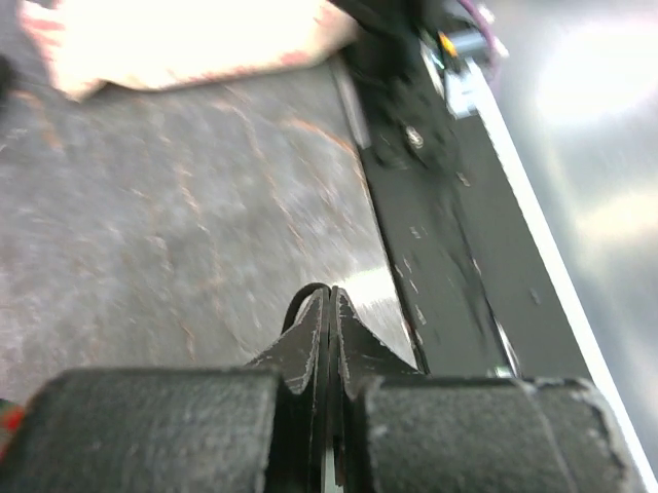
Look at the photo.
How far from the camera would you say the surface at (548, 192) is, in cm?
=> roughly 33.3 centimetres
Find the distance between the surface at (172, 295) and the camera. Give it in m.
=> roughly 0.324 metres
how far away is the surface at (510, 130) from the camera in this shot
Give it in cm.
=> roughly 35.1 centimetres
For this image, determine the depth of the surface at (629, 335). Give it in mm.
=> roughly 298 millimetres
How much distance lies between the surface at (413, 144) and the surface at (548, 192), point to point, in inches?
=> roughly 4.7 inches
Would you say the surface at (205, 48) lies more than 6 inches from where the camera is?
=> yes
